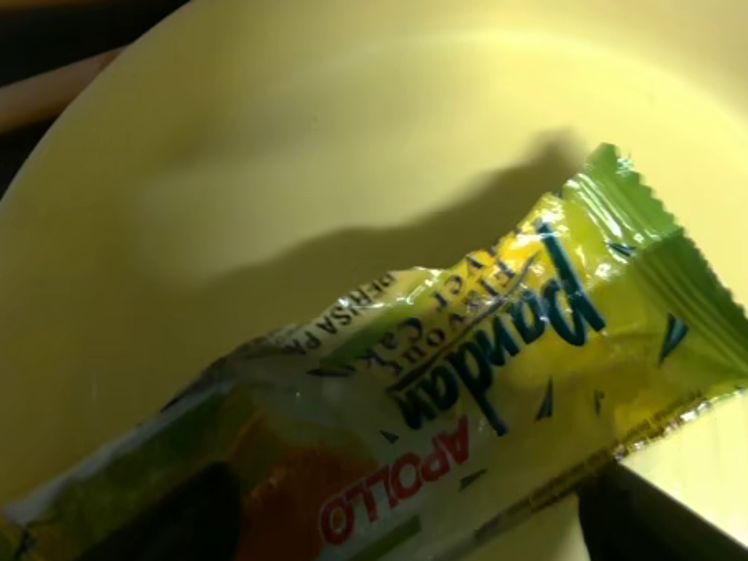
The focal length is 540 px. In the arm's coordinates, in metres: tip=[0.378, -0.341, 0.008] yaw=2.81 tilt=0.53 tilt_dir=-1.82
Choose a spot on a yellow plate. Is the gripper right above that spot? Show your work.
Yellow plate: at (308, 143)
Where the gripper would land: (398, 489)
Gap right in the image ≈ -0.018 m
Gap up in the image ≈ 0.064 m
Image right, in the arm's axes = (cos(yaw), sin(yaw)) = (cos(2.81), sin(2.81)) = (-0.946, 0.326)
Image up, in the arm's axes = (-sin(yaw), cos(yaw)) = (-0.326, -0.946)
Move = gap right × image right + gap up × image up = -0.018 × (-0.946, 0.326) + 0.064 × (-0.326, -0.946) = (-0.004, -0.066) m
Target = tip + move = (0.378, -0.341) + (-0.004, -0.066) = (0.374, -0.407) m
Length of the move = √((-0.004)² + (-0.066)²) = 0.066 m
Lined up (within 0.02 m)? 0.066 ≥ 0.02, so no
